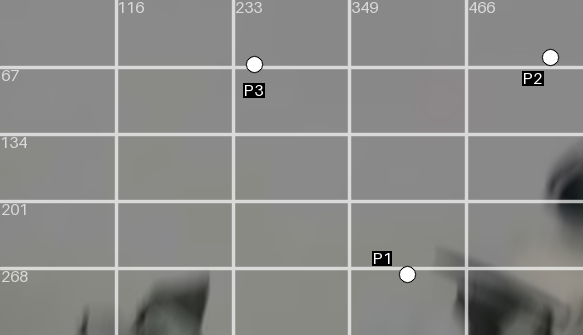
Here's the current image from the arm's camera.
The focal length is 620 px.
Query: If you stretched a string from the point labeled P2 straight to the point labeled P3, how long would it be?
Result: approximately 31.5 centimetres
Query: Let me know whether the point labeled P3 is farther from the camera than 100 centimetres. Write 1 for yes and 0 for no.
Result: 0
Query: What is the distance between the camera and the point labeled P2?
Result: approximately 65.1 centimetres
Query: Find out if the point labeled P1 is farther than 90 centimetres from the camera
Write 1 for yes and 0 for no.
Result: 0
